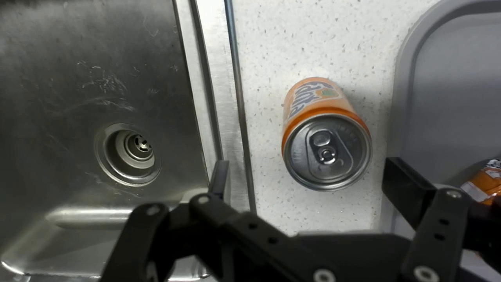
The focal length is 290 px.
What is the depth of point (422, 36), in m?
0.222
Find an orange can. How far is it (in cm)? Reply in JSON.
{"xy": [326, 136], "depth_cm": 17.3}
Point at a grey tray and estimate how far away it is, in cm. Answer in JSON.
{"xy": [444, 133], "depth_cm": 26.4}
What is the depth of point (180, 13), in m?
0.254
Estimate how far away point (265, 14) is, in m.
0.246
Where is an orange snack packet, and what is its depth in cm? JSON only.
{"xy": [482, 187], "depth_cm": 24.3}
